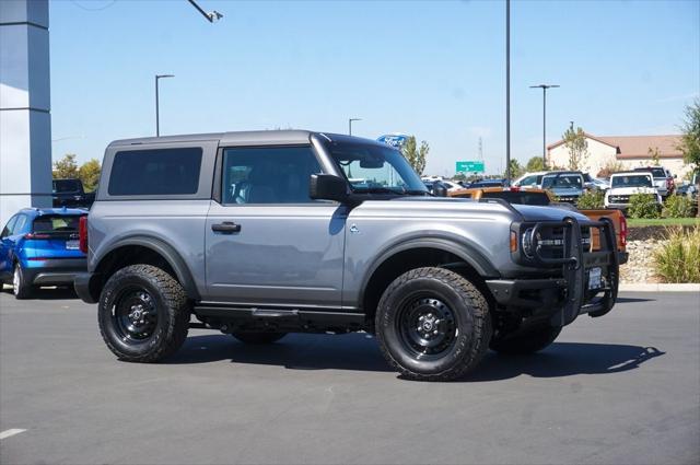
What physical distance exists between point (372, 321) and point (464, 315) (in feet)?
3.37

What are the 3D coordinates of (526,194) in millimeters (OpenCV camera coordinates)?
(2920, -633, 15953)

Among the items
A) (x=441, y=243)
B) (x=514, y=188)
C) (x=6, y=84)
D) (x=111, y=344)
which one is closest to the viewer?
(x=441, y=243)

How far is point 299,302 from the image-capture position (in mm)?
8438

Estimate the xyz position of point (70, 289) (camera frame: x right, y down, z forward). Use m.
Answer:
(-5.12, 1.04, 17.67)

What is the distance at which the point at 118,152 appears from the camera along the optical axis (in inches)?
376

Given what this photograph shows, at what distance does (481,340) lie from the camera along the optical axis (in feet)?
25.2

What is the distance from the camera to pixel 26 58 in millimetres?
21141

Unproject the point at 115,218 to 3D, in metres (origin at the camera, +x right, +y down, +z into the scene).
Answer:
(-2.27, -0.14, 9.34)

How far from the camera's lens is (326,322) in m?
8.39

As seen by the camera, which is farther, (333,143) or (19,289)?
(19,289)

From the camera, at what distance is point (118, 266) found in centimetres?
966

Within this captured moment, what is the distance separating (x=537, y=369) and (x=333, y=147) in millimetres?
2693

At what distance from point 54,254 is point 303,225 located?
29.0 feet

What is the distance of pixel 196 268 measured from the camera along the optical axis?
886 cm

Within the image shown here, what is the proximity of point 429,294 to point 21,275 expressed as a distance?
10204 millimetres

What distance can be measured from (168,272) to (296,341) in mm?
1975

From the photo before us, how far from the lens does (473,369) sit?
7.93 m

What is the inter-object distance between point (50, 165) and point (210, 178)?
14.4 m

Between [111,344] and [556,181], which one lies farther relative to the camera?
[556,181]

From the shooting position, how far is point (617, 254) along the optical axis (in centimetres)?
877

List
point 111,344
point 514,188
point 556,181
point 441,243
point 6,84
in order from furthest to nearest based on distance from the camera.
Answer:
point 556,181 > point 6,84 > point 514,188 > point 111,344 > point 441,243

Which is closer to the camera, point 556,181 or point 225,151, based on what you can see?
point 225,151
